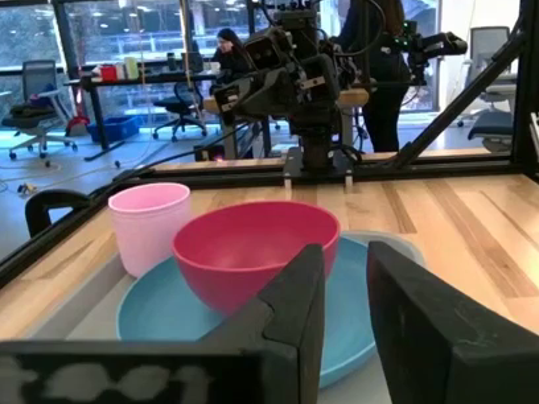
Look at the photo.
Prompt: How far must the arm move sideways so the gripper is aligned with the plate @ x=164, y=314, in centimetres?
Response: left 14.8 centimetres

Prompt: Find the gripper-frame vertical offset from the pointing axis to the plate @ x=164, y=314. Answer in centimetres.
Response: down 19.4 centimetres

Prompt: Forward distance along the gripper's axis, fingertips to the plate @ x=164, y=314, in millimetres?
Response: approximately 240 millimetres

